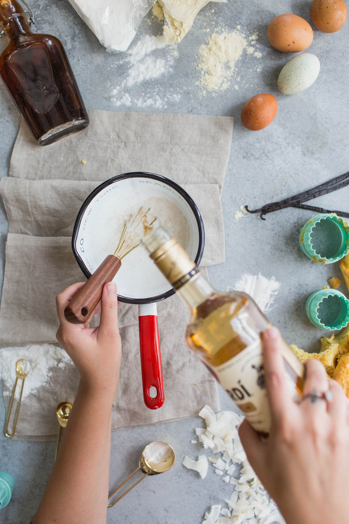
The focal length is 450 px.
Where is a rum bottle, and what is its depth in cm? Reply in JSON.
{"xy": [223, 332], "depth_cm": 37.9}
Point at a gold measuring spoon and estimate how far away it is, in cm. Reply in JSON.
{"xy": [21, 376], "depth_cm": 67.7}
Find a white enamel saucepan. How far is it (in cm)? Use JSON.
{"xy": [138, 262], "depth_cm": 64.5}
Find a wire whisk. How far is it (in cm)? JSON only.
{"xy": [106, 270], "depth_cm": 53.0}
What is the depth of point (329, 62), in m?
0.711
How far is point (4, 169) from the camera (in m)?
0.700
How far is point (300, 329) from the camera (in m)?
0.707
